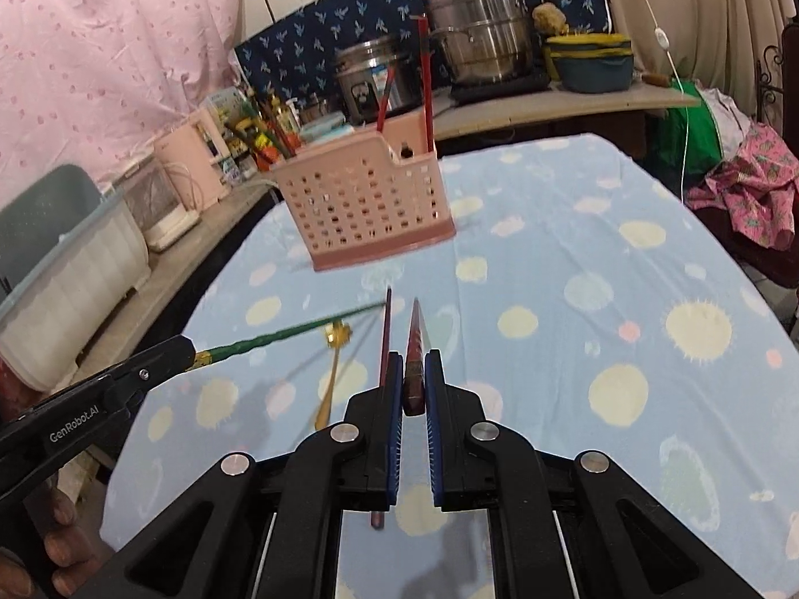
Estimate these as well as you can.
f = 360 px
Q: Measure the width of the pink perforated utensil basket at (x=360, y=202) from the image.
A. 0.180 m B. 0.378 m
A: A
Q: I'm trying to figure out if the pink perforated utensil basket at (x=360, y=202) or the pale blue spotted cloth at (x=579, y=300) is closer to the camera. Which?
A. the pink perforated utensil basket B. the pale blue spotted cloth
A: B
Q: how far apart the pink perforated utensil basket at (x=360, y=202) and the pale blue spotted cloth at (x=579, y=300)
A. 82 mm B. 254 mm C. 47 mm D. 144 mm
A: B
